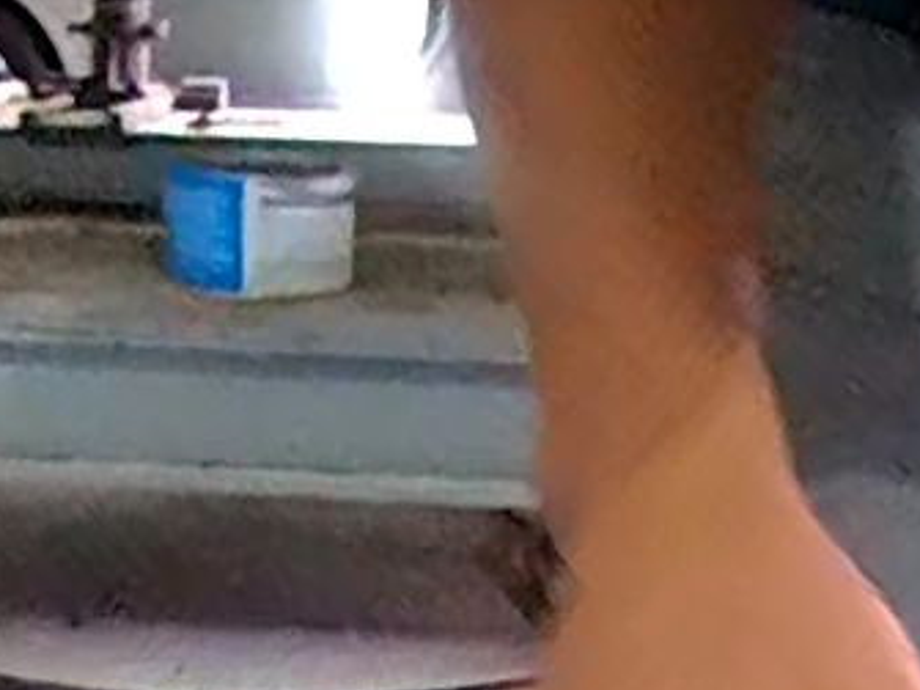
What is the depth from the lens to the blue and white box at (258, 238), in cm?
116.1
